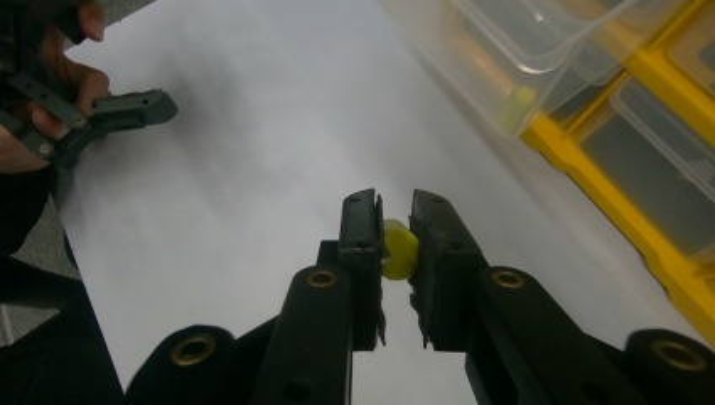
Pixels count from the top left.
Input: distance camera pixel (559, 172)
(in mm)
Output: Roughly 288 mm from the viewpoint.
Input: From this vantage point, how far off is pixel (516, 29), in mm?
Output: The camera is 107 mm from pixel (516, 29).
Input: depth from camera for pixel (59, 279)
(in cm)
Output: The camera is 47.9 cm from pixel (59, 279).
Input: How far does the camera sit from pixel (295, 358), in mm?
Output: That's 51 mm.
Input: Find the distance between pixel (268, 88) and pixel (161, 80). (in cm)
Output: About 11.0 cm, straight-line.
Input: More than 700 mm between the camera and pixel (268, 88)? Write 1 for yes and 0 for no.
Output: 0
